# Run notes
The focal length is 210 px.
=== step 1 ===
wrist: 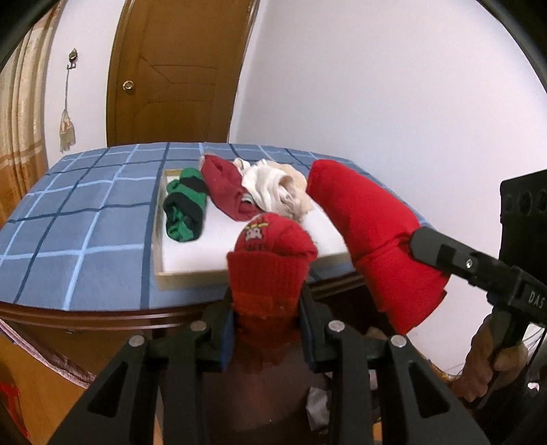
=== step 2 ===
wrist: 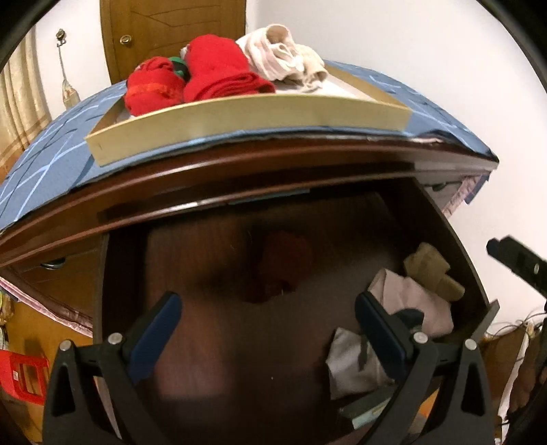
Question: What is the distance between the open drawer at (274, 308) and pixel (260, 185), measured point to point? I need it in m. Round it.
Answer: 0.14 m

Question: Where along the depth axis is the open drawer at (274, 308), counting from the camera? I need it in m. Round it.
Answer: 0.23 m

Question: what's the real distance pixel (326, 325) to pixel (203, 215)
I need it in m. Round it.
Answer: 0.23 m

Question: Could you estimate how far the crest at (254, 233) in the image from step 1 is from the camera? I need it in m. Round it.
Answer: 0.11 m

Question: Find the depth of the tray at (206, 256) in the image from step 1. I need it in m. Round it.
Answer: 0.26 m

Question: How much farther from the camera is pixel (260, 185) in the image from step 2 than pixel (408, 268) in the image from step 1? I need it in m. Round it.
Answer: 0.08 m

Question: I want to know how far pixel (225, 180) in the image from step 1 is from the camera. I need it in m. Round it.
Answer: 0.32 m

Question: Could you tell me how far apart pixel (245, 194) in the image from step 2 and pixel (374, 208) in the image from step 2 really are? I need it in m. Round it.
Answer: 0.25 m

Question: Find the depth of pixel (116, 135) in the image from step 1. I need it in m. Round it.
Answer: 0.91 m

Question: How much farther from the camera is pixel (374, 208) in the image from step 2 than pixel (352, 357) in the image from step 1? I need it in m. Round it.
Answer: 0.26 m

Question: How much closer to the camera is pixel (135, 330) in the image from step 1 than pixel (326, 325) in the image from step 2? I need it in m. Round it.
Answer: 0.05 m

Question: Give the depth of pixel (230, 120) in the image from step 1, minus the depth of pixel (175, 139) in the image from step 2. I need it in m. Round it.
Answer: 1.27 m

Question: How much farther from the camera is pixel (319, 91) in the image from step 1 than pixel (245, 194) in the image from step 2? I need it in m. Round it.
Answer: 0.69 m

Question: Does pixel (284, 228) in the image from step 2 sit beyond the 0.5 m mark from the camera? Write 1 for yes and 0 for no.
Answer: 0

